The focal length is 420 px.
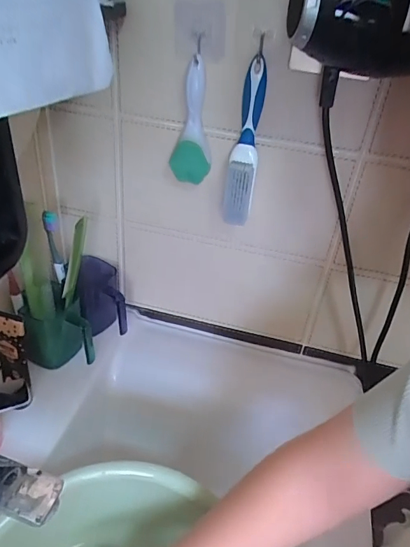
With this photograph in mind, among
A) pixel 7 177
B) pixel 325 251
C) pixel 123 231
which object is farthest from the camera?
pixel 123 231

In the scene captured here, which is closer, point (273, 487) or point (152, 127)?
point (273, 487)

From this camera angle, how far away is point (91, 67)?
0.807 feet

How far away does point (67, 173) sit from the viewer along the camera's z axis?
0.592m

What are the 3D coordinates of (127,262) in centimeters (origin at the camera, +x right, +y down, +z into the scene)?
(-12.1, -1.7, 65.4)

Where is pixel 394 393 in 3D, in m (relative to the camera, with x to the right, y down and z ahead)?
(0.132, 0.083, 0.293)

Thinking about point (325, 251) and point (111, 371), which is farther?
point (111, 371)

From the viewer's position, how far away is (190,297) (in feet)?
2.179

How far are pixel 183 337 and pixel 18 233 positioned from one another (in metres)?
0.381

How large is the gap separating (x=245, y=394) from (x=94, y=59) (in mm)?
521

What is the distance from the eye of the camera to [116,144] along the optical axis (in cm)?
55.1

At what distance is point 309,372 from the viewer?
2.163 feet

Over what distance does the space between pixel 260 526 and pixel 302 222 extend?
347 mm

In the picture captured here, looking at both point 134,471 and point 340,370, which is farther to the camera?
point 340,370

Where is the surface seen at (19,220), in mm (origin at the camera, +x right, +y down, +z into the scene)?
(-155, -44, 351)

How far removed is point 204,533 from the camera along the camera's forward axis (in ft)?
1.226

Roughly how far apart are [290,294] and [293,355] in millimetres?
115

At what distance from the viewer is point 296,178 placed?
51.6cm

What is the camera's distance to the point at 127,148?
553mm

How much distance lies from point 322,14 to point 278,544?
426 millimetres

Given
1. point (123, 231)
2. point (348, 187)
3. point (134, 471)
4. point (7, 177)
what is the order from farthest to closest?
point (123, 231) > point (348, 187) > point (134, 471) > point (7, 177)

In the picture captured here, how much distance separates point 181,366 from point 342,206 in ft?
1.114

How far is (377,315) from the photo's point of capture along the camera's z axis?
594 mm
